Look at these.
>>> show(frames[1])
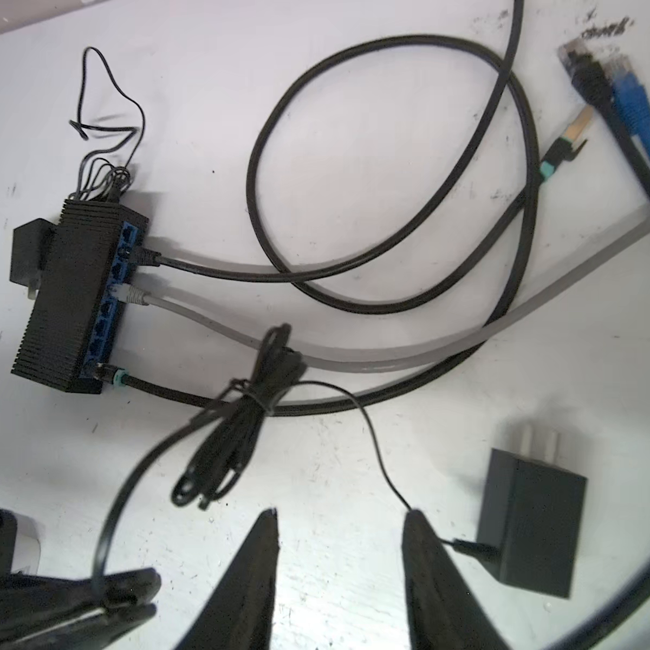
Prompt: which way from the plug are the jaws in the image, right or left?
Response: Left

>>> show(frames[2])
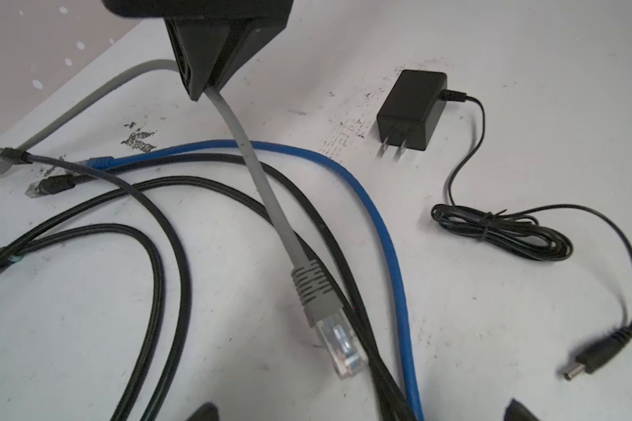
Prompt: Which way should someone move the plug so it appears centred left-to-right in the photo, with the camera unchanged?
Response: Left

